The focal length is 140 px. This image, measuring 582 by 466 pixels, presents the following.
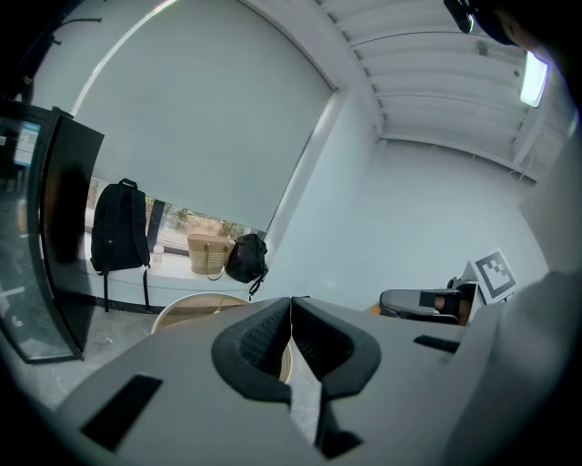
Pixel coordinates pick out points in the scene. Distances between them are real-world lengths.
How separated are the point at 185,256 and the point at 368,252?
6.757 ft

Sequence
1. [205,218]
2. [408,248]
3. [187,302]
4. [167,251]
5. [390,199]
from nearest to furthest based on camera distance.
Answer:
1. [187,302]
2. [167,251]
3. [205,218]
4. [408,248]
5. [390,199]

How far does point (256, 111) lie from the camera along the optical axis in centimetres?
89.7

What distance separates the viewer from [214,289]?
3.165ft

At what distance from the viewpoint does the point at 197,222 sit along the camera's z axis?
1.116 meters

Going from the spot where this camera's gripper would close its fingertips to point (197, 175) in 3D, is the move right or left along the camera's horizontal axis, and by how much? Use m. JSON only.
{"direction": "left", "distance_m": 0.669}

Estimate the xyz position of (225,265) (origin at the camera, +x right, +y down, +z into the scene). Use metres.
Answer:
(-0.562, 0.292, 1.097)

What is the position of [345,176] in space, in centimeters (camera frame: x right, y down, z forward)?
(66.4, -67.5, 155.5)

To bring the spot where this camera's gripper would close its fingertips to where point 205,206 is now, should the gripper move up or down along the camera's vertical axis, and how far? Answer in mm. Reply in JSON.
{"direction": "up", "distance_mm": 245}

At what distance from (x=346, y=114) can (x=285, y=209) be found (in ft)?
4.265

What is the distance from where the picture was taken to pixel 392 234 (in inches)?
60.23

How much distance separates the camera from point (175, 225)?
0.972 meters

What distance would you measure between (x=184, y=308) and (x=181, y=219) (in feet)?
2.562

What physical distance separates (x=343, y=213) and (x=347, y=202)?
0.540 feet

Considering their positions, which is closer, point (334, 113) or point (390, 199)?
point (334, 113)

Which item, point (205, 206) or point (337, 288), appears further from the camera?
point (337, 288)

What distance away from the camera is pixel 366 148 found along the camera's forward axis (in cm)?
167.6

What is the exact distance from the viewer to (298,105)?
1084 mm

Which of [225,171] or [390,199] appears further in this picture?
[390,199]

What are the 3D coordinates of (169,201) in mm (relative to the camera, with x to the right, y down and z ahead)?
(-839, -206, 764)

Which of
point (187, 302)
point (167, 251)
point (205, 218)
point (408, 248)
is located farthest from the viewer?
point (408, 248)

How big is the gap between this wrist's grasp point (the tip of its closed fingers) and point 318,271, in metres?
1.943

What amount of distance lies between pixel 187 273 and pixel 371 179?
2459mm

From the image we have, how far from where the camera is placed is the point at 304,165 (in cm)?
131.4

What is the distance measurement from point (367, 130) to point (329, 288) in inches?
93.99

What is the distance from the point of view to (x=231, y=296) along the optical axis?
78.1cm

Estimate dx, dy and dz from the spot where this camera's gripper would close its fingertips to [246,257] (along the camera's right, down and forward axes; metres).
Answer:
(-0.334, 0.140, 0.881)
